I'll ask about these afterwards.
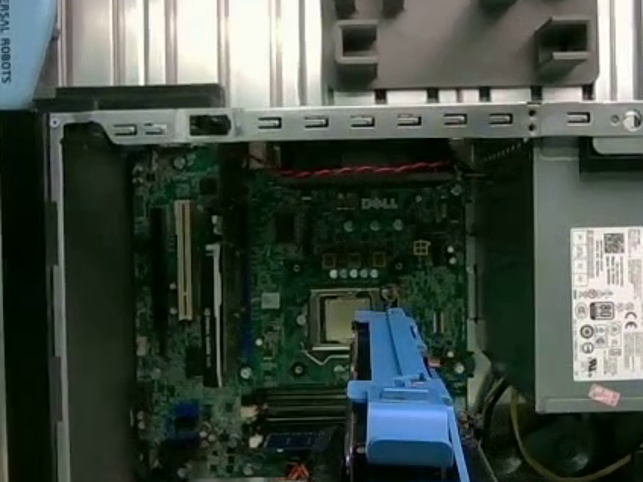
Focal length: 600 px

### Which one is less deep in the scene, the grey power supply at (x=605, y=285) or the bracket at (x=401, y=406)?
The bracket.

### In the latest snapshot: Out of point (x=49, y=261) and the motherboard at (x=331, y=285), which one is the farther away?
The motherboard at (x=331, y=285).

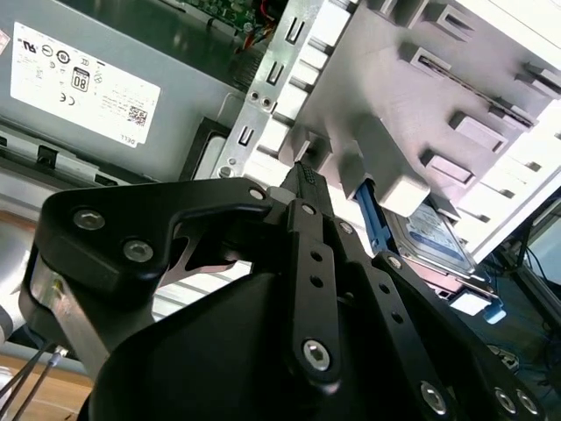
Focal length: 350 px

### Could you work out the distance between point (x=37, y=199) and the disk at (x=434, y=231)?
12.4 inches.

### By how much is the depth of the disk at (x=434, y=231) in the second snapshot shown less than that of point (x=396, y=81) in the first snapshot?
4.7 inches.

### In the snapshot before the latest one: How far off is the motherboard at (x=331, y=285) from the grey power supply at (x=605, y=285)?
7.9 inches.

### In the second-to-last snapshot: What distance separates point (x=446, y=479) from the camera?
5.3 inches.

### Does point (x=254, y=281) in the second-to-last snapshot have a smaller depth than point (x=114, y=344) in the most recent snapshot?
No.

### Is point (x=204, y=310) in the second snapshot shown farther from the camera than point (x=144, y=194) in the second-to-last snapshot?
No.

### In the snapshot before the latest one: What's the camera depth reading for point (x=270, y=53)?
17.7 inches.

